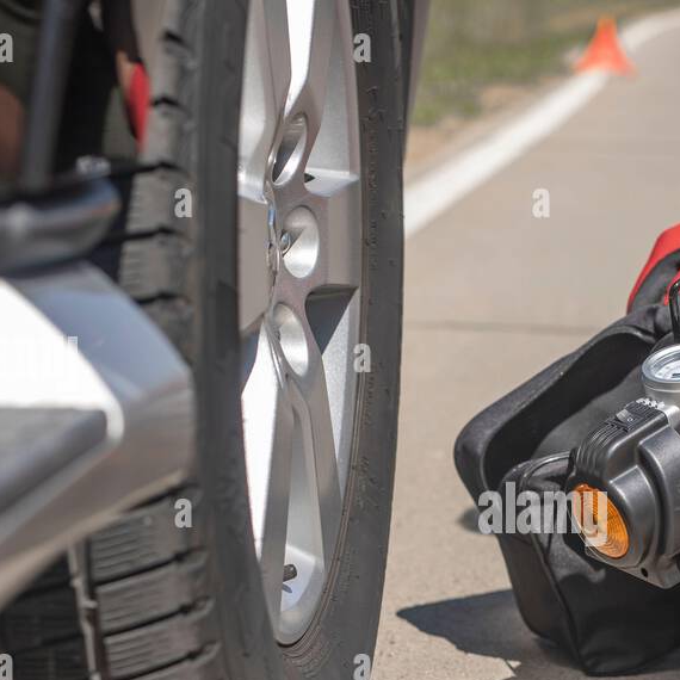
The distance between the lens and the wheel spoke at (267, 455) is 1.4 m.
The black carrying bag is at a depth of 1.6 m.
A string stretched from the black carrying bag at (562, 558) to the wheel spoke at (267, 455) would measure 0.3 m.
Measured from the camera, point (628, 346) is 1.6 m away.
